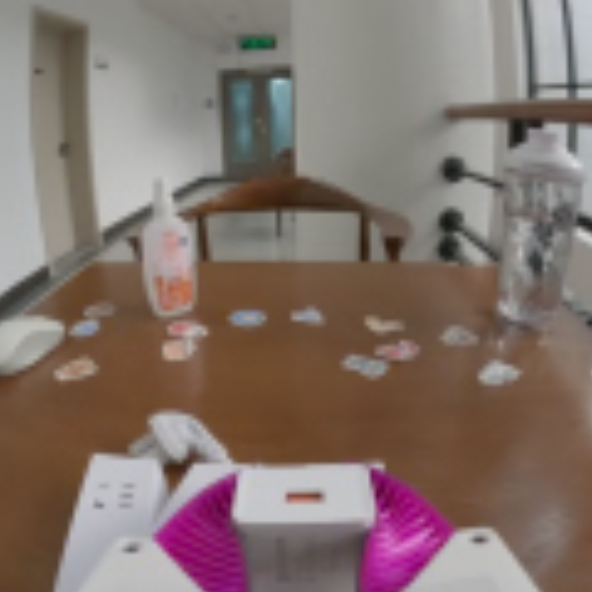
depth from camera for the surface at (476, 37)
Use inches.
51.3 in from the camera.
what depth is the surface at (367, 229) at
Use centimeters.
The depth is 112.5 cm.
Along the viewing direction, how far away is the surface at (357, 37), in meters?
1.301 m.
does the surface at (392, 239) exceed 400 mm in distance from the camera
Yes
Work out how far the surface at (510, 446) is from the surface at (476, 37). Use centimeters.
My estimate is 159.2 cm.
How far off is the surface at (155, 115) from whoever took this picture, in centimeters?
Maybe 486.3 cm.
